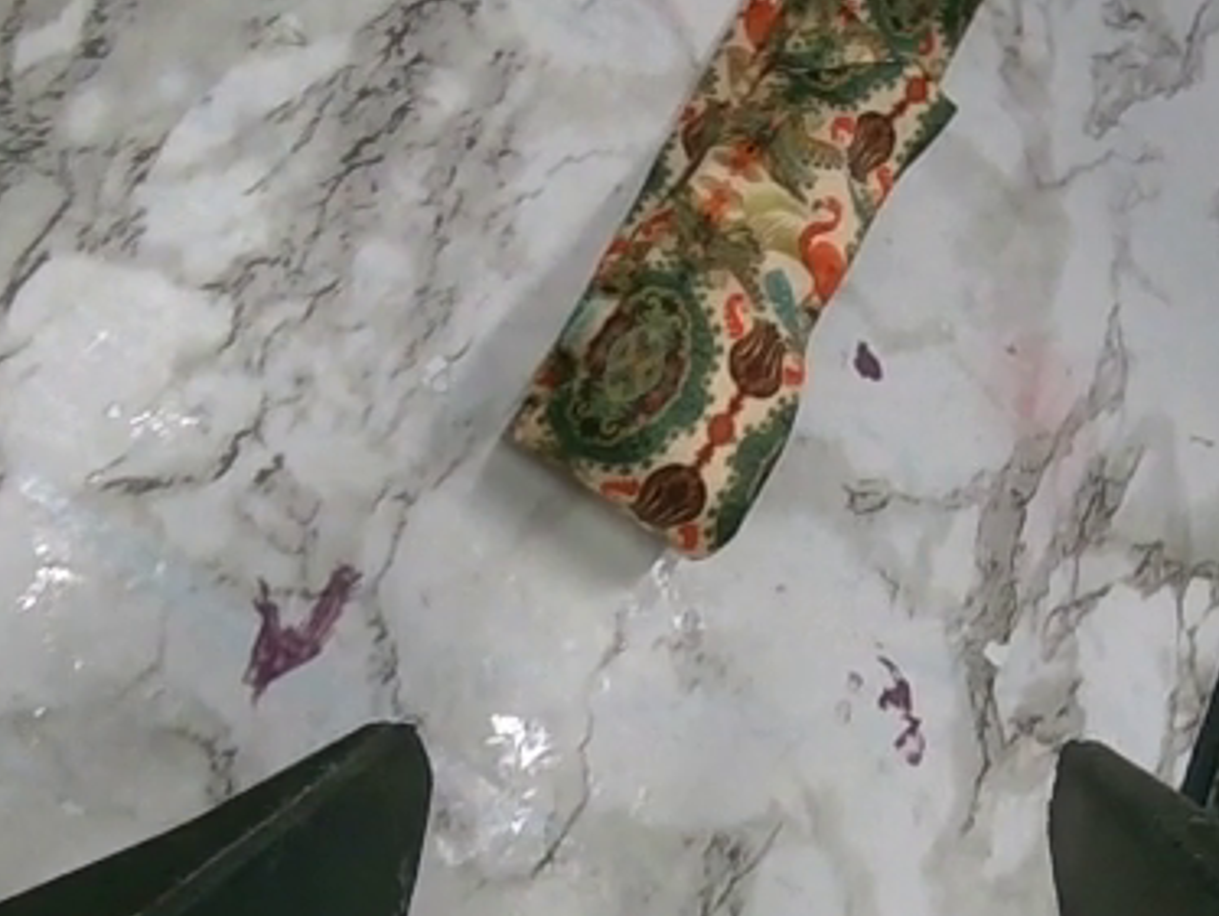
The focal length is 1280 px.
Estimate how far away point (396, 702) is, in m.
0.227
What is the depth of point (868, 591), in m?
0.292
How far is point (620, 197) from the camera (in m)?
0.271
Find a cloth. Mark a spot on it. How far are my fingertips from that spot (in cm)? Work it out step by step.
Where the fingertips would meet: at (723, 776), depth ≈ 14.9 cm
Cloth: at (663, 396), depth ≈ 23.5 cm
Ahead = object depth - fingertip depth = 23.5 - 14.9 = 8.6 cm
Right of the fingertips ≈ -1.5 cm
Down from the fingertips ≈ -5.9 cm
Total distance = sqrt(ahead^2 + right^2 + down^2) = sqrt(8.6^2 + (-1.5)^2 + (-5.9)^2) = 10.5 cm
